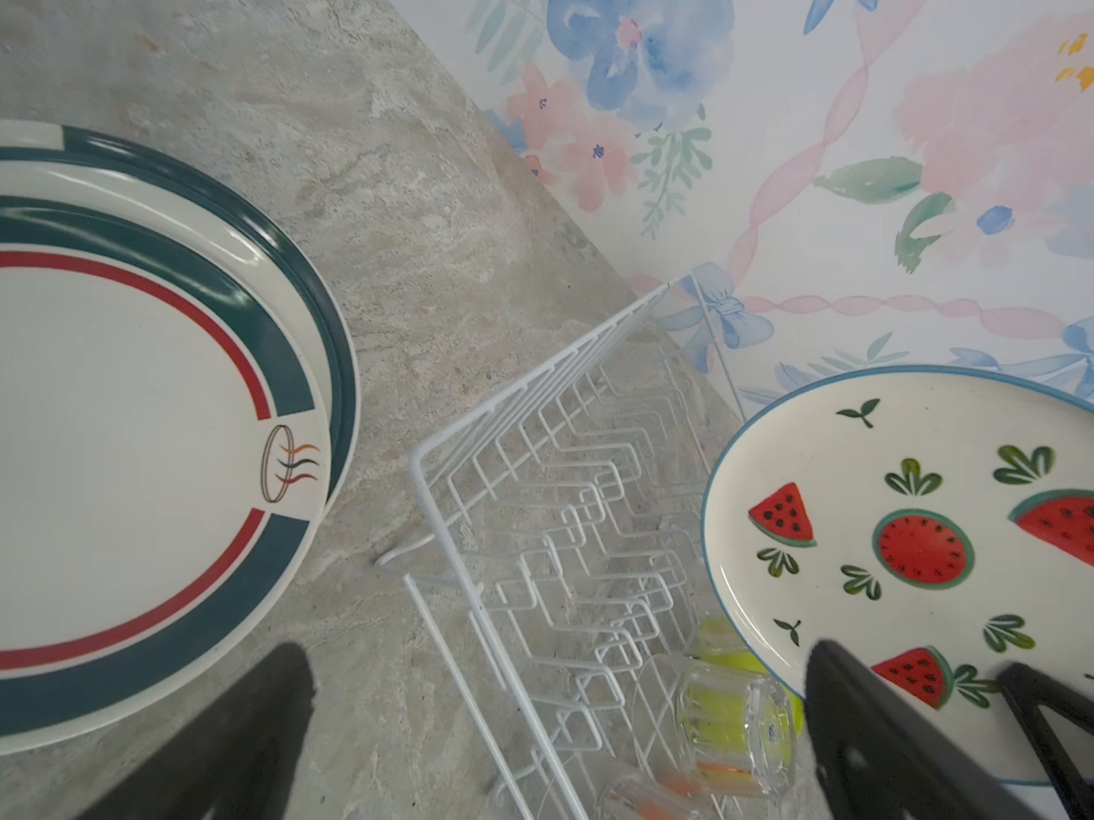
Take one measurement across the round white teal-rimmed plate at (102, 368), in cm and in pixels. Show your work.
Real size ≈ 21.5 cm
Edge pixels: (99, 135), (99, 725)
Size in the image = 725 - 135 = 590 px
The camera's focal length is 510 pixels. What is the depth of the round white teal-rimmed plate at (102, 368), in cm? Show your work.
Depth = focal length * real size / size in the image = 510 * 21.5 / 590 = 18.6 cm
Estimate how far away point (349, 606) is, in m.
0.27
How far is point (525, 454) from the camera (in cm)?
38.4
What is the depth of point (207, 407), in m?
0.23
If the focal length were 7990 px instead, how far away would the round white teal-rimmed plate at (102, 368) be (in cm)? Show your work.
Depth = focal length * real size / size in the image = 7990 * 21.5 / 590 = 291.2 cm
